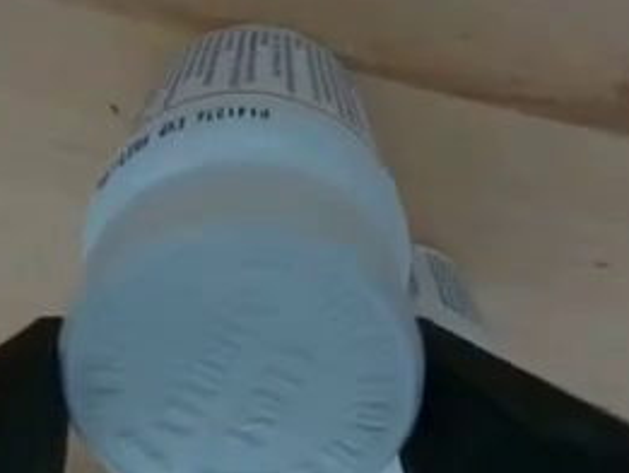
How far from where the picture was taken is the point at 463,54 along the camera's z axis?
0.169 metres

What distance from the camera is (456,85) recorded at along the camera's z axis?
0.563ft

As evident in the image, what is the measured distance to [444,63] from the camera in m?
0.169

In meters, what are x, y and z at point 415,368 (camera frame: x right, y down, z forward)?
(0.011, 0.015, 0.092)

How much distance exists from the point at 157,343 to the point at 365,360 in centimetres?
2.3

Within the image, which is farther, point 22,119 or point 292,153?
point 22,119

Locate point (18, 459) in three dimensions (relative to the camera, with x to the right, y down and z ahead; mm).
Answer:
(-29, 22, 74)

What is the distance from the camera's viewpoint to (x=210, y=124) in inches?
4.11

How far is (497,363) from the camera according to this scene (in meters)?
0.095

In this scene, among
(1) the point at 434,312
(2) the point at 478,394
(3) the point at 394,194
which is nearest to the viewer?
(2) the point at 478,394

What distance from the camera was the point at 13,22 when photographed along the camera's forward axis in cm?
16.3

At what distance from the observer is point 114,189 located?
10.2 cm

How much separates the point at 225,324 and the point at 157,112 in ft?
0.153

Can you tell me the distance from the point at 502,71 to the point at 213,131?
0.087 meters

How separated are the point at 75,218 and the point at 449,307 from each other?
0.088 metres

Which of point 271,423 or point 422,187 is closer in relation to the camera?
point 271,423

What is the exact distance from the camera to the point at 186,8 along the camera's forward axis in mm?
163

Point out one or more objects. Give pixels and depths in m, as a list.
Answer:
- large white bottle [237,300]: 0.087 m
- cap [244,375]: 0.090 m
